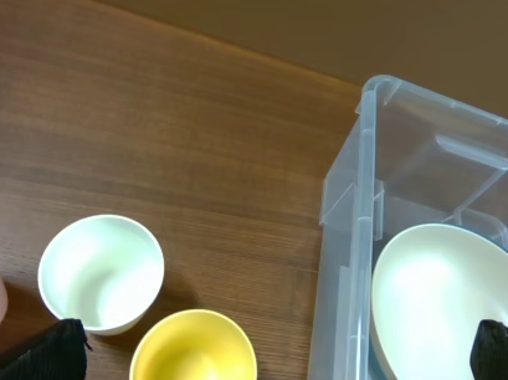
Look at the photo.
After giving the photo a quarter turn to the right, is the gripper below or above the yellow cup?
below
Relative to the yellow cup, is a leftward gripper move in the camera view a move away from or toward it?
toward
